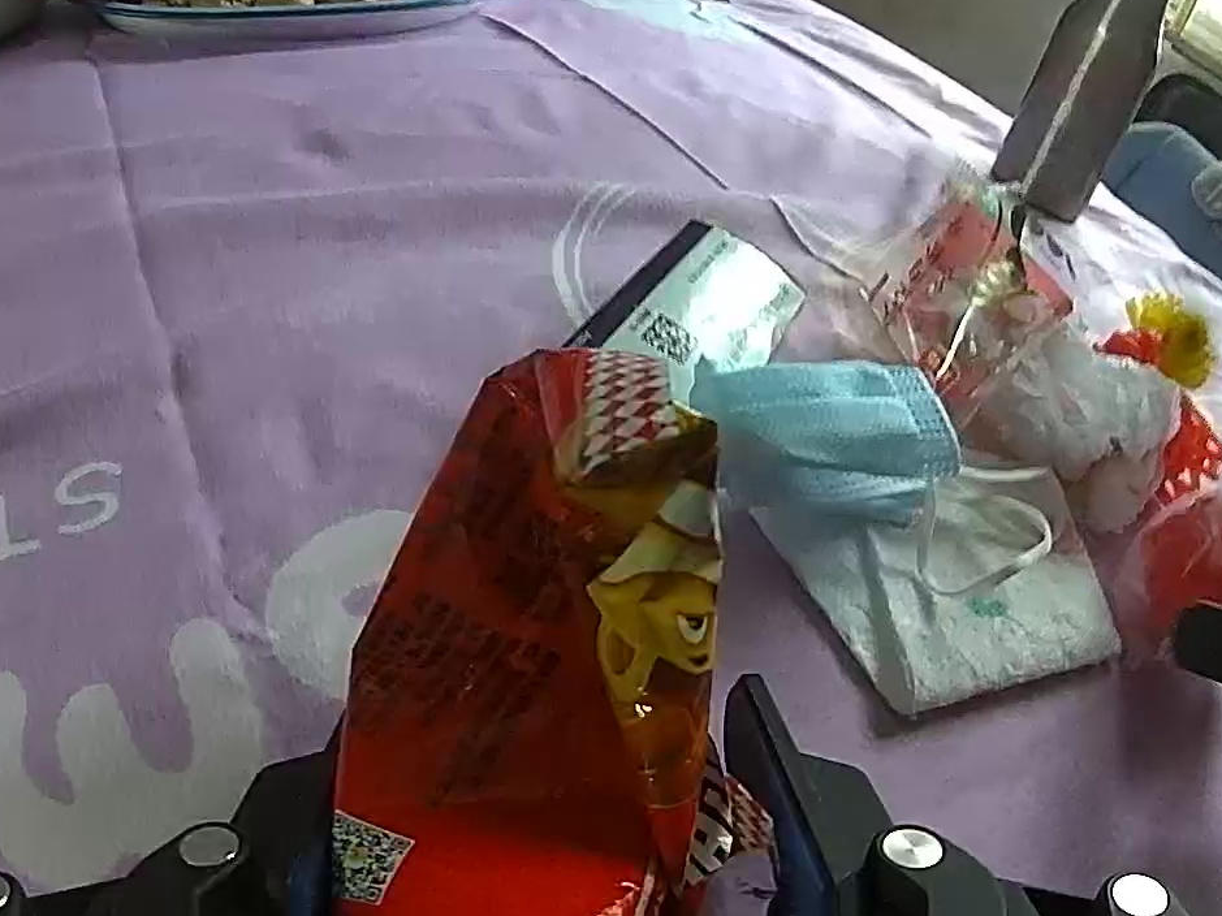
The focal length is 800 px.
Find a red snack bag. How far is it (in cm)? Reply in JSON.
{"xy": [534, 714], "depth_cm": 9.3}
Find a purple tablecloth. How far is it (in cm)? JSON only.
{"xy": [39, 337], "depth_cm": 19.3}
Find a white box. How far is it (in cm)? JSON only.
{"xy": [691, 298], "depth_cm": 21.9}
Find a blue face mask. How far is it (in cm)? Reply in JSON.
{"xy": [834, 441], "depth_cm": 17.2}
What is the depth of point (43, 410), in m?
0.18
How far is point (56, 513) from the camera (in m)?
0.16
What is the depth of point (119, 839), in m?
0.12
